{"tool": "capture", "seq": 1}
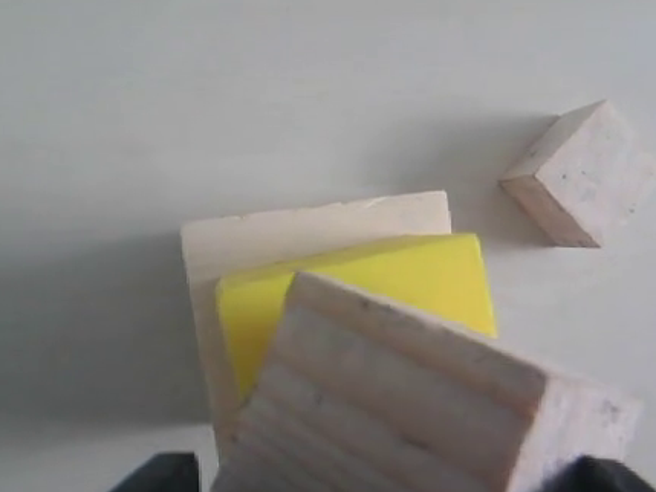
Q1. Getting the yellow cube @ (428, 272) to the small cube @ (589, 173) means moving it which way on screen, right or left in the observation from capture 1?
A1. right

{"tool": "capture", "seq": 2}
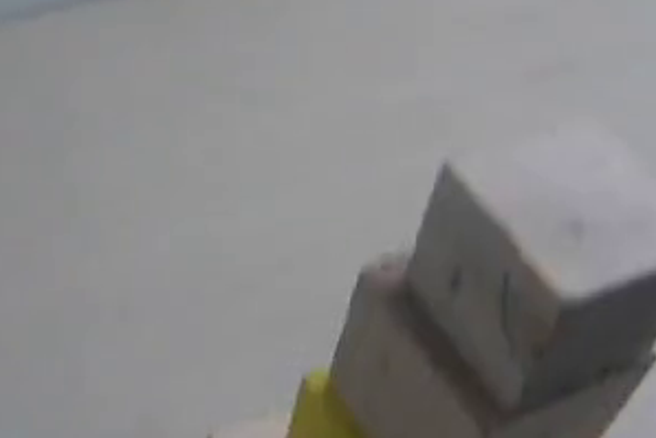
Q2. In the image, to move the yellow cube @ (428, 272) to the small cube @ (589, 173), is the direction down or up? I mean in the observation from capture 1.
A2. up

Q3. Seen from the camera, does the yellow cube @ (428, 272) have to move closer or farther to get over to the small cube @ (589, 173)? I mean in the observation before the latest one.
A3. farther

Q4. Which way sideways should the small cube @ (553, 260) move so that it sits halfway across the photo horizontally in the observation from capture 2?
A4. left

